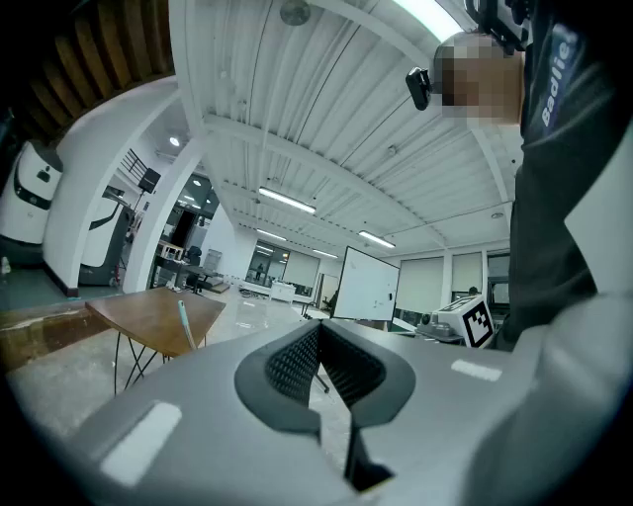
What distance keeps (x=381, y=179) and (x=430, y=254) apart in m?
2.971

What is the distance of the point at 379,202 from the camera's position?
2.324 meters

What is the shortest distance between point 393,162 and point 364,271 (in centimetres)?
152.4

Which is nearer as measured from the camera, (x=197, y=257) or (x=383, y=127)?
(x=383, y=127)

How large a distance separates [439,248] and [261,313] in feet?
16.869

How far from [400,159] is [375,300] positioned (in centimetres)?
195.1

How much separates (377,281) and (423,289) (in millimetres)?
2701

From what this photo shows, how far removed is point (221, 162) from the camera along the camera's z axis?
2409mm

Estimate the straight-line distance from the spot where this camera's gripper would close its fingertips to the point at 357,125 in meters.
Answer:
1.954

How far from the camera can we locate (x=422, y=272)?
3.759m

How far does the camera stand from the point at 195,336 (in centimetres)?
53.9

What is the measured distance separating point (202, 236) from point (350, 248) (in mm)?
7058

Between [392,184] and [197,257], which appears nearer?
[392,184]

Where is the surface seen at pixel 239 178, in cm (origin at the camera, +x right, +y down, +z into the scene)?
(-173.2, -150.8, 288.8)

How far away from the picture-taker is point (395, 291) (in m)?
2.194

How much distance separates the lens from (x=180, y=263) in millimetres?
1806

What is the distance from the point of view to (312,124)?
148.7 cm

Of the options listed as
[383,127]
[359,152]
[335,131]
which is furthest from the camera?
[359,152]

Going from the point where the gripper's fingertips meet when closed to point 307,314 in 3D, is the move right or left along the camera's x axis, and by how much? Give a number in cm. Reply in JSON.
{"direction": "left", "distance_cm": 19.3}

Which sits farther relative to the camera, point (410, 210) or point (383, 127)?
point (410, 210)

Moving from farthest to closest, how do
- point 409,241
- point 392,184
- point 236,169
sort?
point 409,241 > point 236,169 > point 392,184

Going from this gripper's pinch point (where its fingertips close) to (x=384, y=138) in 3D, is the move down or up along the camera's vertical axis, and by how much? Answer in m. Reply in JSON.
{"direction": "up", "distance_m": 1.325}

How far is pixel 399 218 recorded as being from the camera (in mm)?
2982

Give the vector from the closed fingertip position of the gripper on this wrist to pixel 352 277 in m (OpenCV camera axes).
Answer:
(0.413, 0.325, 1.697)

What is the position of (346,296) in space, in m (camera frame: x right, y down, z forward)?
(0.337, 0.607, 1.732)

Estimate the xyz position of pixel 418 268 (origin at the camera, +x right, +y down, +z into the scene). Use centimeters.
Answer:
(295.5, 63.7, 390.5)

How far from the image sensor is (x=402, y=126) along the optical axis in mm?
1222
